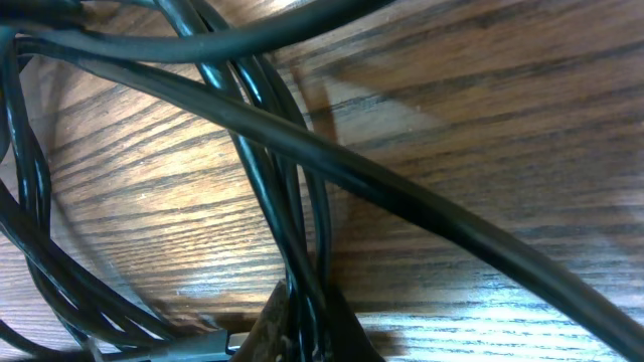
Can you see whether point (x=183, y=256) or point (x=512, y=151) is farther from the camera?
Point (x=183, y=256)

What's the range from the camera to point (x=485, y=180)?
0.067 m

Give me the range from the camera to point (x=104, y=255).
0.135 m

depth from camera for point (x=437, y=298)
0.083 m

